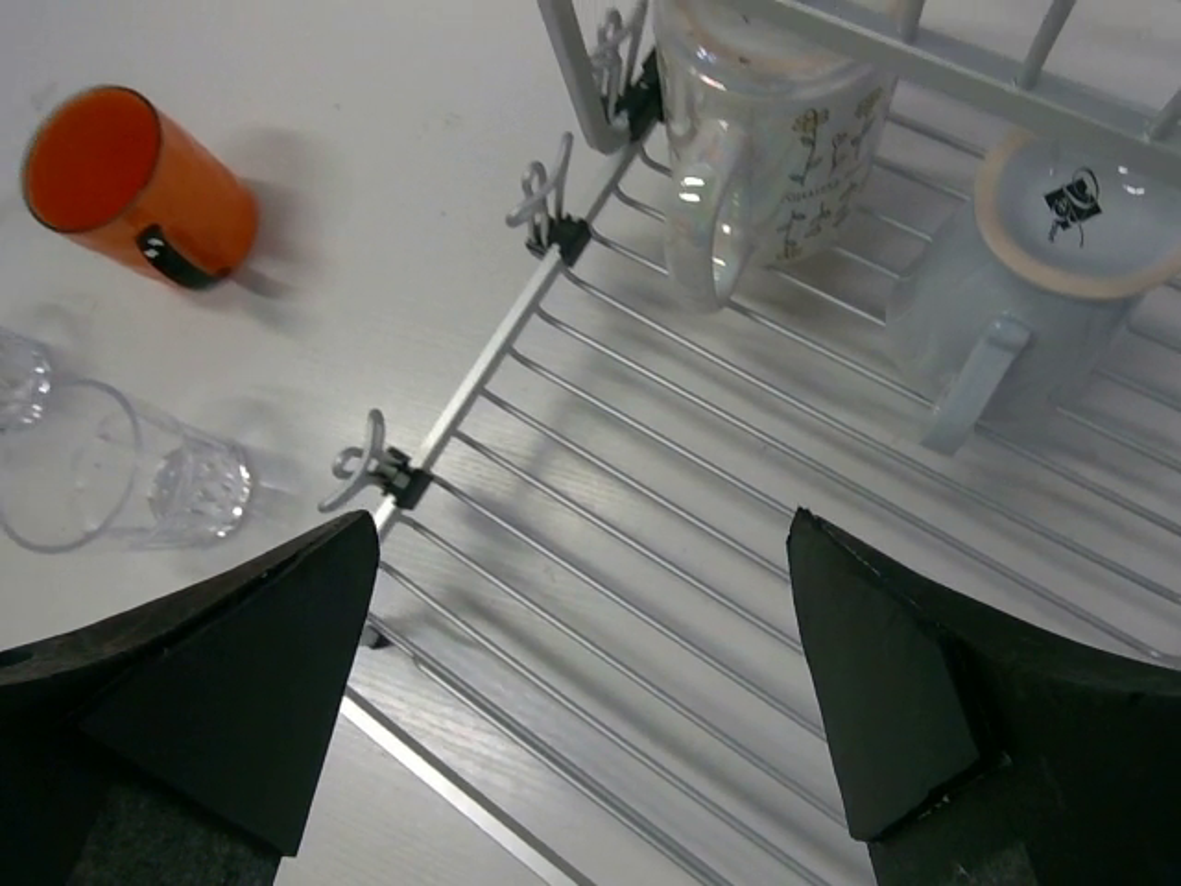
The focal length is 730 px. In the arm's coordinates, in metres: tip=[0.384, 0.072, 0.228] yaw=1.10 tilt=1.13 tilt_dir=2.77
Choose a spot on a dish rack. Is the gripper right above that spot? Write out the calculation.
Dish rack: pixel (584, 669)
Going straight down, the gripper lands at: (688, 580)
Error right in the picture: about -0.052 m
Error up in the picture: about -0.042 m
Picture right, in the arm's axes = (cos(yaw), sin(yaw)) = (cos(1.10), sin(1.10)) = (0.454, 0.891)
Picture up, in the arm's axes = (-sin(yaw), cos(yaw)) = (-0.891, 0.454)
Move = error right * picture right + error up * picture up = -0.052 * (0.454, 0.891) + (-0.042) * (-0.891, 0.454) = (0.014, -0.065) m
New position = tip + move = (0.384, 0.072) + (0.014, -0.065) = (0.398, 0.007) m
Length of the move = sqrt(0.014^2 + (-0.065)^2) = 0.066 m
Lined up (within 0.02 m)? 0.066 >= 0.02, so no
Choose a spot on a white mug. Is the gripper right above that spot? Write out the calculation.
White mug: pixel (1019, 296)
Going straight down, the gripper lands at: (688, 580)
Error right in the picture: about 0.122 m
Error up in the picture: about 0.082 m
Picture right, in the arm's axes = (cos(yaw), sin(yaw)) = (cos(1.10), sin(1.10)) = (0.454, 0.891)
Picture up, in the arm's axes = (-sin(yaw), cos(yaw)) = (-0.891, 0.454)
Move = error right * picture right + error up * picture up = 0.122 * (0.454, 0.891) + 0.082 * (-0.891, 0.454) = (-0.018, 0.146) m
New position = tip + move = (0.384, 0.072) + (-0.018, 0.146) = (0.366, 0.218) m
Length of the move = sqrt((-0.018)^2 + 0.146^2) = 0.147 m
Lined up (within 0.02 m)? 0.147 >= 0.02, so no
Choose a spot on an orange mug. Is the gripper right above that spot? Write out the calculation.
Orange mug: pixel (117, 179)
Going straight down, the gripper lands at: (688, 580)
Error right in the picture: about -0.334 m
Error up in the picture: about 0.238 m
Picture right, in the arm's axes = (cos(yaw), sin(yaw)) = (cos(1.10), sin(1.10)) = (0.454, 0.891)
Picture up, in the arm's axes = (-sin(yaw), cos(yaw)) = (-0.891, 0.454)
Move = error right * picture right + error up * picture up = -0.334 * (0.454, 0.891) + 0.238 * (-0.891, 0.454) = (-0.364, -0.190) m
New position = tip + move = (0.384, 0.072) + (-0.364, -0.190) = (0.020, -0.118) m
Length of the move = sqrt((-0.364)^2 + (-0.190)^2) = 0.411 m
Lined up (within 0.02 m)? 0.411 >= 0.02, so no
